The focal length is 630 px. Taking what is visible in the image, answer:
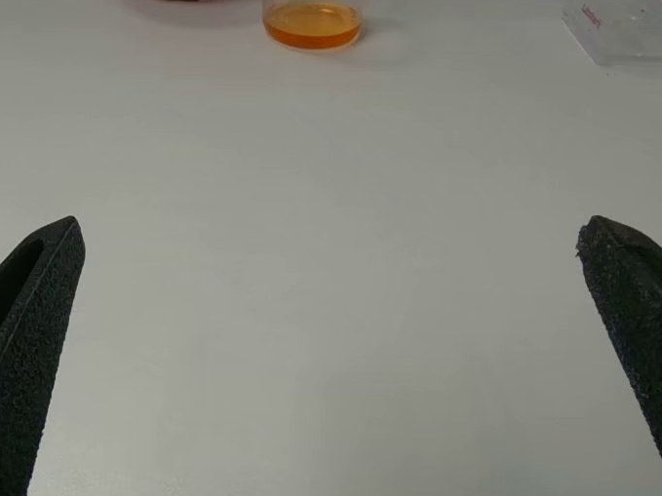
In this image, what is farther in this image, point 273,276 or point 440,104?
point 440,104

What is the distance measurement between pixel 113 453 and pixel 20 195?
165 millimetres

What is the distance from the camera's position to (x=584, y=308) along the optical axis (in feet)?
0.961

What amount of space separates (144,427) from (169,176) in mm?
153

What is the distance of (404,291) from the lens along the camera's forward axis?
0.292 metres

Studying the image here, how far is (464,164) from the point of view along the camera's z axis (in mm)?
366

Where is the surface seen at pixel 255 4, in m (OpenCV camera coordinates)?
(-0.061, -0.196, 0.505)

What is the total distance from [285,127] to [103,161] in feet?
0.356

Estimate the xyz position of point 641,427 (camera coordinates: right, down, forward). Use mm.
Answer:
(119, 69, 250)

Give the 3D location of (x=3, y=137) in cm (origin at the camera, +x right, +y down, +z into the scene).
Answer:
(-19.2, -6.5, 35.4)

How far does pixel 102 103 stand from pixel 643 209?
1.049 feet

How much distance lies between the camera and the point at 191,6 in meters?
0.493

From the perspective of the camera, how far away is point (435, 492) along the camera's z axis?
224mm

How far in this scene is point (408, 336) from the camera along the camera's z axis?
0.274 m

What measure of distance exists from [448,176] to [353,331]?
0.411ft

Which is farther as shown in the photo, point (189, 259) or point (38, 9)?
point (38, 9)

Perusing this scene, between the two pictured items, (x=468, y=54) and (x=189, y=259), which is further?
(x=468, y=54)

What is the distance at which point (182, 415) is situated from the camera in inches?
9.33

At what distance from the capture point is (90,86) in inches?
15.66

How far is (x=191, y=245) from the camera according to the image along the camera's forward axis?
0.304 meters

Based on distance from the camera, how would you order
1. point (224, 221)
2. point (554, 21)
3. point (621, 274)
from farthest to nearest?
point (554, 21) → point (224, 221) → point (621, 274)

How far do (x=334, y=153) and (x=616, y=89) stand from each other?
0.678 ft

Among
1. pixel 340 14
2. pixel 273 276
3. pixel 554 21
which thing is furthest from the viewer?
pixel 554 21
